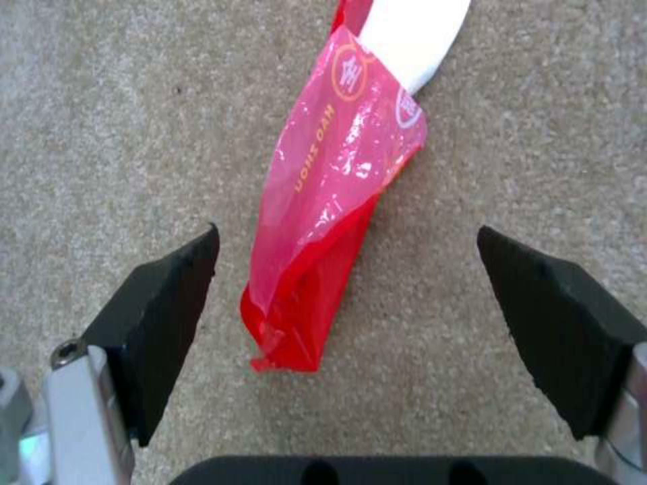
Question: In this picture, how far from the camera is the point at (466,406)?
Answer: About 15.2 centimeters.

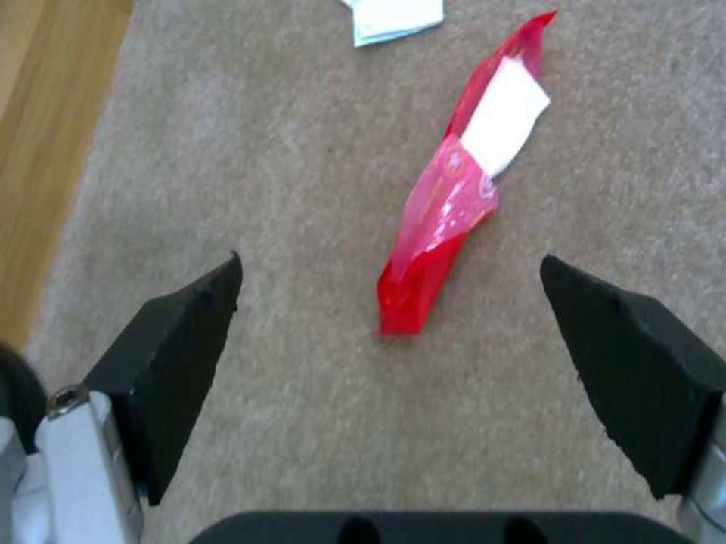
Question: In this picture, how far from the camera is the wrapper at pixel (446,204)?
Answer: About 27.1 centimeters.

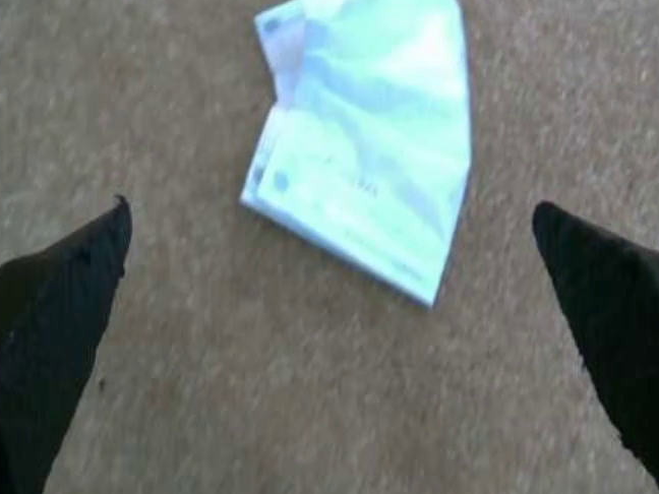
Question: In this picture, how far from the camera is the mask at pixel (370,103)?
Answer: About 21.0 centimeters.

